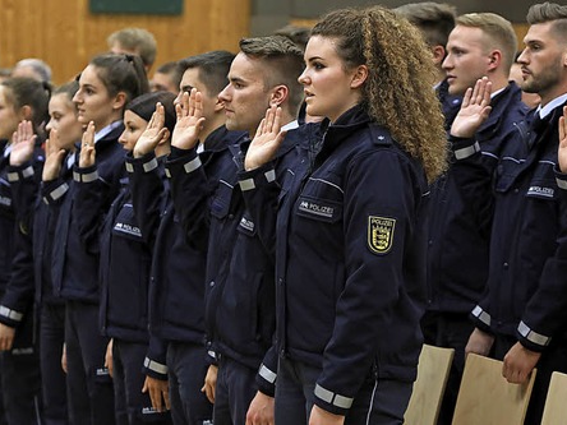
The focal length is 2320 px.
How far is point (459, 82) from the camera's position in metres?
7.94

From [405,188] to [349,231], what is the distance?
0.55ft

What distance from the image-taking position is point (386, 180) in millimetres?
5412

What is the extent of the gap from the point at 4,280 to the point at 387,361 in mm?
4880

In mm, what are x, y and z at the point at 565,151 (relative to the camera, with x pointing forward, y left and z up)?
(6547, -792, 172)

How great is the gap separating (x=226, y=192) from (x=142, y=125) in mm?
1435

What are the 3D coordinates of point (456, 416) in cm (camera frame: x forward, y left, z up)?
(699, -52, -61)

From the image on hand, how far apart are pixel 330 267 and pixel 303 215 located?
14 cm

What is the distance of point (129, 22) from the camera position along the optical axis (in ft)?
64.0

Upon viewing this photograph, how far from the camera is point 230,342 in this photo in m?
6.58

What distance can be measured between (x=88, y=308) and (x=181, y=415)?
1297 millimetres

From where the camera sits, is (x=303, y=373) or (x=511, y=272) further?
(x=511, y=272)

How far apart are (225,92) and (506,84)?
4.39ft

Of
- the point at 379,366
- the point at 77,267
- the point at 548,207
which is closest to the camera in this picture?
the point at 379,366

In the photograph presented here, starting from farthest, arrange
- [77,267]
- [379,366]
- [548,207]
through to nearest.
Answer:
[77,267] > [548,207] > [379,366]

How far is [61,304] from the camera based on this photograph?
30.0ft

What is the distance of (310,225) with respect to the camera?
5597mm

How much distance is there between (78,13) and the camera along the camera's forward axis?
1932 cm

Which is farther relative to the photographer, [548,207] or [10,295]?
[10,295]

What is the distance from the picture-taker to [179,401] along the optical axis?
7580 mm

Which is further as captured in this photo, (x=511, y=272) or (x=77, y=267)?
(x=77, y=267)

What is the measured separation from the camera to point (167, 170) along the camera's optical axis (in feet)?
23.9

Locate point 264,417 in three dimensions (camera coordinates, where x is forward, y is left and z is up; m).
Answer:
(6.15, 0.05, -0.54)
